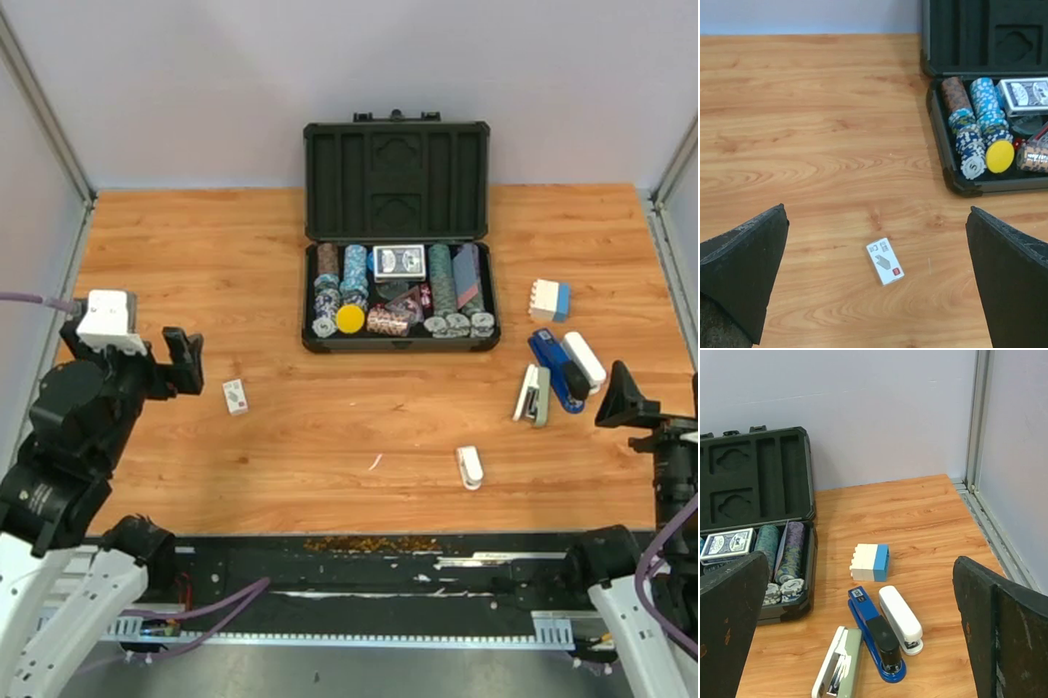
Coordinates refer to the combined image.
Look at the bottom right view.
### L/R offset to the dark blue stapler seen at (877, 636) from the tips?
1.4 cm to the right.

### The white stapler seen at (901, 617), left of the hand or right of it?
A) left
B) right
B

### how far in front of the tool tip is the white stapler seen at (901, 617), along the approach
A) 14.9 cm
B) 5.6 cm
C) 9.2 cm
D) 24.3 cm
C

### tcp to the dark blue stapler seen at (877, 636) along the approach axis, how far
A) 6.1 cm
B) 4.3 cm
A

